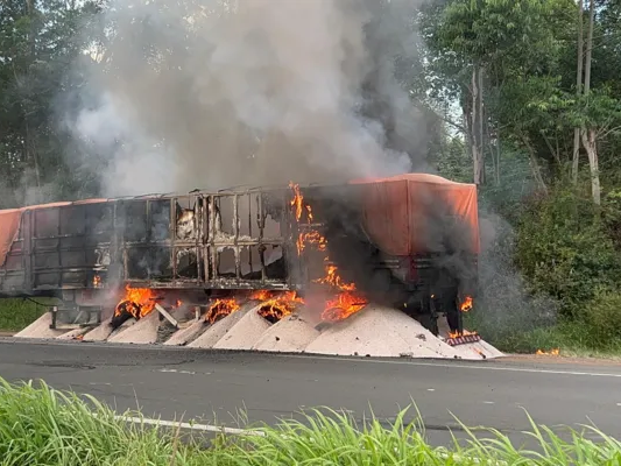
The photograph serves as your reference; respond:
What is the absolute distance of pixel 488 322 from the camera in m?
12.3

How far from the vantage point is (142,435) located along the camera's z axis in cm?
397

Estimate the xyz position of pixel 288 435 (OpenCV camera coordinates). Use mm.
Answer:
(-108, 982, 3531)

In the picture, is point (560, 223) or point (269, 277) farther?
point (560, 223)

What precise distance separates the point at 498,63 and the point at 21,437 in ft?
43.9

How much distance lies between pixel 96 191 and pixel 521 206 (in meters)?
10.4

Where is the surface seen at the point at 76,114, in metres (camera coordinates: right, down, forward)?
(-6.19, -3.13, 18.90)

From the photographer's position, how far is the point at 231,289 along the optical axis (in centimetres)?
1219

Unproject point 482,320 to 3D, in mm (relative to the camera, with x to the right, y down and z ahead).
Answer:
(2880, 1473, 12351)

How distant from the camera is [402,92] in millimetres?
15632

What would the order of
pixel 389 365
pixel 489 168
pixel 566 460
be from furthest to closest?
pixel 489 168, pixel 389 365, pixel 566 460

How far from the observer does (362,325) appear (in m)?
10.4

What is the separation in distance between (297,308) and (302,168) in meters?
3.03

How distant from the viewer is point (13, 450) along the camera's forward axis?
3705 millimetres

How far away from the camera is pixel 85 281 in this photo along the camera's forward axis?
13520mm

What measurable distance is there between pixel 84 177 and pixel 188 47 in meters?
6.13

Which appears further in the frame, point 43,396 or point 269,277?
point 269,277

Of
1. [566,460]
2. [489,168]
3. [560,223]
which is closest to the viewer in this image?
[566,460]

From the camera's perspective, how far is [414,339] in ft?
32.9

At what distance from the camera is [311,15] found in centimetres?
1311

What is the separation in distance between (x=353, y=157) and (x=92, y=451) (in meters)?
9.96

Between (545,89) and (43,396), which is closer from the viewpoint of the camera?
(43,396)

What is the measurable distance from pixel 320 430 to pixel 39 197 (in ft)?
58.5
